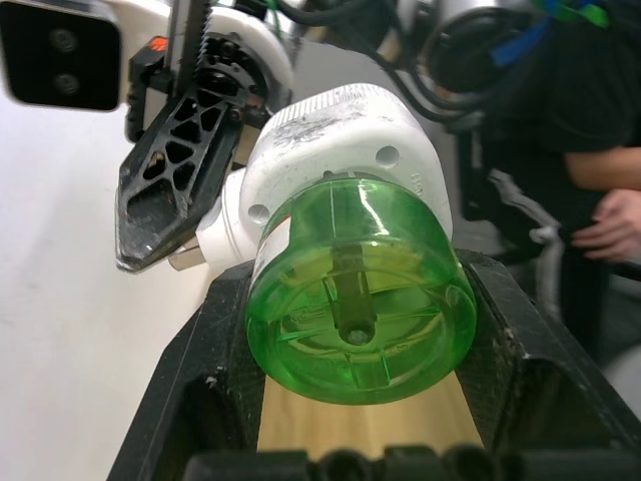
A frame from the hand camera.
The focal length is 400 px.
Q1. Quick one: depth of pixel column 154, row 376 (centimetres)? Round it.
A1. 6

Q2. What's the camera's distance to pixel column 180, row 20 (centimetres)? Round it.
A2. 12

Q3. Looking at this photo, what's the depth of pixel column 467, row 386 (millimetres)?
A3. 80

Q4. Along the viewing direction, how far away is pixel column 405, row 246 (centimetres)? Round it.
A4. 6

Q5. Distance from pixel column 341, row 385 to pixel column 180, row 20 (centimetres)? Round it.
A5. 12

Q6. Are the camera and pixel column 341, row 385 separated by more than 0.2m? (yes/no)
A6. No.

